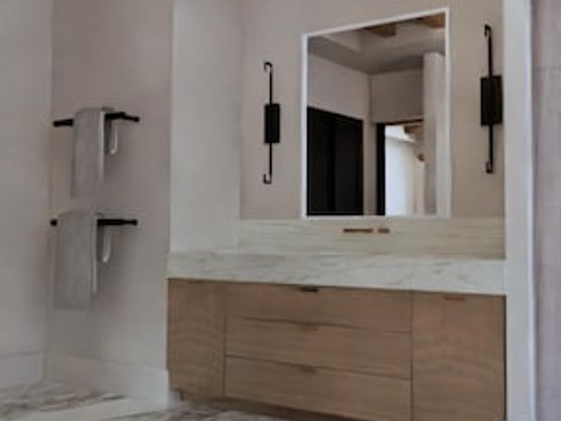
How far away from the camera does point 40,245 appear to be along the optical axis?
4569mm

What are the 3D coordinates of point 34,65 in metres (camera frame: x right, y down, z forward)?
(-1.53, -0.92, 4.54)

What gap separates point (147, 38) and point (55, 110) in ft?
3.04

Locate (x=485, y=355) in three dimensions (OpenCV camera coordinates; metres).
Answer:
(0.83, 0.59, 2.66)

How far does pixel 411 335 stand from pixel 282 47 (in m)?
1.97

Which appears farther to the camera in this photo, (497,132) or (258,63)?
(258,63)

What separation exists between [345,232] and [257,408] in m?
1.03

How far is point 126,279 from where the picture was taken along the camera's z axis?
4.12 metres

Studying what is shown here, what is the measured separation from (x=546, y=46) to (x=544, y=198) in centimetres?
64

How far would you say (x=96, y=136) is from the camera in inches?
160

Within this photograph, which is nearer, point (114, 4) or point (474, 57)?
point (474, 57)

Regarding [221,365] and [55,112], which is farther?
[55,112]

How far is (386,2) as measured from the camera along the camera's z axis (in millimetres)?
3575

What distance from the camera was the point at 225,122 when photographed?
4.13m

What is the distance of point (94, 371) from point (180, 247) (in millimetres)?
954

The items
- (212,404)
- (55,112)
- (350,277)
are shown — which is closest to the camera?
(350,277)

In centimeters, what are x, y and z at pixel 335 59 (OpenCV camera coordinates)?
(31, -85, 377)

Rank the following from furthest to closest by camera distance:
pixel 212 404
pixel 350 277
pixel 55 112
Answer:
1. pixel 55 112
2. pixel 212 404
3. pixel 350 277

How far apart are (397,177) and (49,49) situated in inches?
99.6

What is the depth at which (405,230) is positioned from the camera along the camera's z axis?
3436mm

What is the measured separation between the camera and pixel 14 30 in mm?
4460

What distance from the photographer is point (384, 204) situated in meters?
3.51

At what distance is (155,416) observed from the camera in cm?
360
